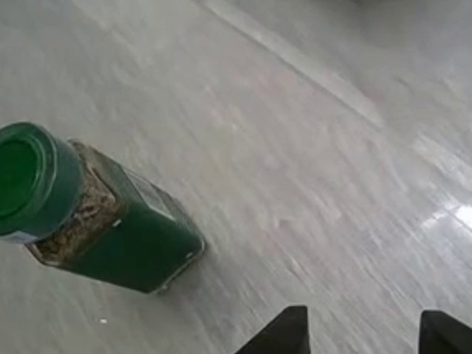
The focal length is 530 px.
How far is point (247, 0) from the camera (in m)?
0.322
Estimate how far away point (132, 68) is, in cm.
33.6
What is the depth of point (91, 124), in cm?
33.4
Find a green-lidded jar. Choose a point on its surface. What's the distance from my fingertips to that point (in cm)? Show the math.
Where the fingertips would meet: pixel (365, 328), depth ~ 10.9 cm
Green-lidded jar: pixel (53, 196), depth ~ 19.3 cm
Forward = object depth - fingertip depth = 19.3 - 10.9 = 8.4 cm
Right of the fingertips ~ -10.6 cm
Down from the fingertips ~ -3.3 cm
Straight-line distance = sqrt(forward**2 + right**2 + down**2) = sqrt(8.4**2 + (-10.6)**2 + (-3.3)**2) = 13.9 cm
